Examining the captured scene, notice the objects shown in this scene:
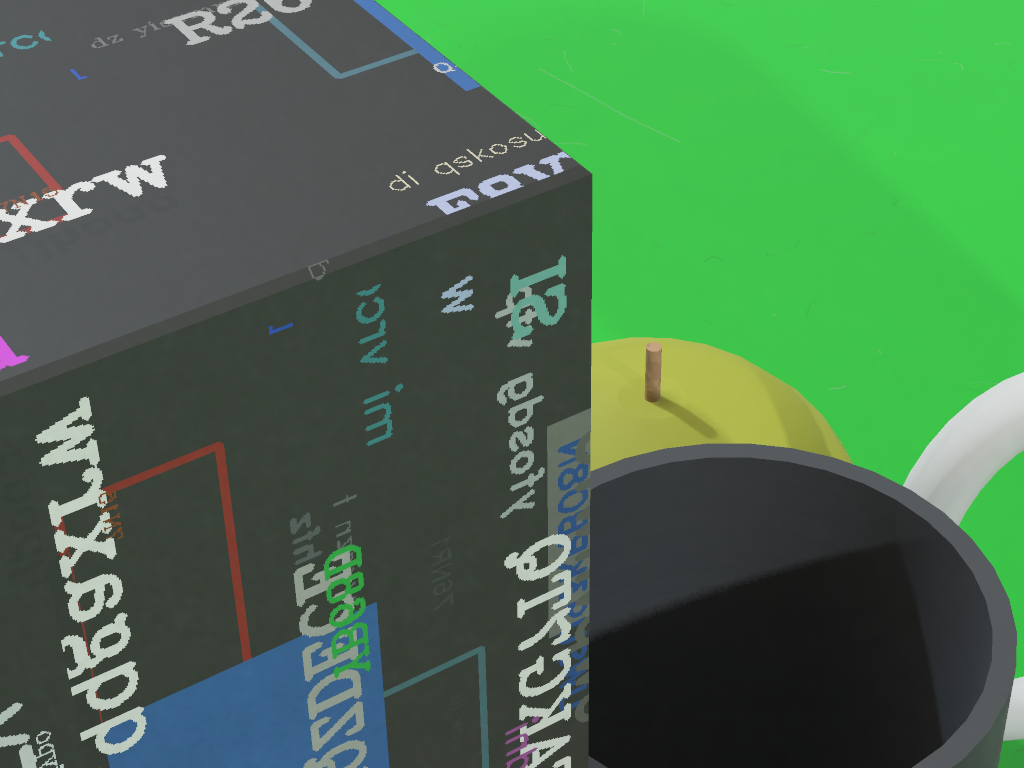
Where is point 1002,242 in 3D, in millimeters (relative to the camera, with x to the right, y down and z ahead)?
(113, -33, 502)

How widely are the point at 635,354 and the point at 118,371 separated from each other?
7.57 inches

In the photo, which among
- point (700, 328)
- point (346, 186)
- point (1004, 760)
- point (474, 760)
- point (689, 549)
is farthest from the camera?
point (700, 328)

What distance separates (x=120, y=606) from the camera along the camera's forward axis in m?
0.188

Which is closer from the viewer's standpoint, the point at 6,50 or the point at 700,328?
the point at 6,50

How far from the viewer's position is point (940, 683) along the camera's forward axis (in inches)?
11.80

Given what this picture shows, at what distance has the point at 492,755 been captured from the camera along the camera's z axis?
0.230m

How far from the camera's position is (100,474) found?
17.9cm

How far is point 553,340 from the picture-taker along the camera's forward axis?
0.201 m

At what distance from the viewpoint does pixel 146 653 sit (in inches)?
7.59

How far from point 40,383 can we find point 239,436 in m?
0.021

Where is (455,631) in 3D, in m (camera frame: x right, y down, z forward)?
(-0.006, 0.024, 0.215)

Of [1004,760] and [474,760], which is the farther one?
[1004,760]

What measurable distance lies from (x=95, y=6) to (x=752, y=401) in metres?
0.161

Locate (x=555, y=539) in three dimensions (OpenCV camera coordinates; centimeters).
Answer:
(0.4, 1.5, 21.6)

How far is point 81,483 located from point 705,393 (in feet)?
0.602

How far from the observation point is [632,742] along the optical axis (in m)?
0.333

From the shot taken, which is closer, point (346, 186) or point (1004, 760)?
point (346, 186)

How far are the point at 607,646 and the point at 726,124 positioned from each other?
25.2 cm

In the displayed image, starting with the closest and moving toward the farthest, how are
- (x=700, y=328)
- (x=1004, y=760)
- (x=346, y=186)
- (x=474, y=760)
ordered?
(x=346, y=186) < (x=474, y=760) < (x=1004, y=760) < (x=700, y=328)

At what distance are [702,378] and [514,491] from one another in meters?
0.148

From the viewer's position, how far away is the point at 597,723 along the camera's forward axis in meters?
0.326

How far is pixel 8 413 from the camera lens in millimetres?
170
